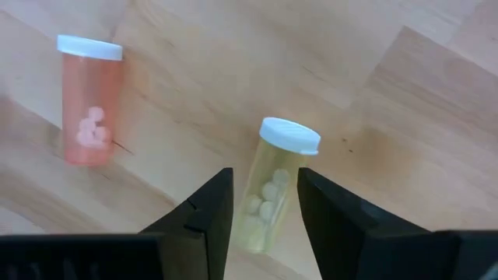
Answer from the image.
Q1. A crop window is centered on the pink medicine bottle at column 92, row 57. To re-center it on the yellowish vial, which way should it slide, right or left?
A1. right

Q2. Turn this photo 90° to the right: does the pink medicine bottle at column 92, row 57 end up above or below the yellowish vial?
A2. above

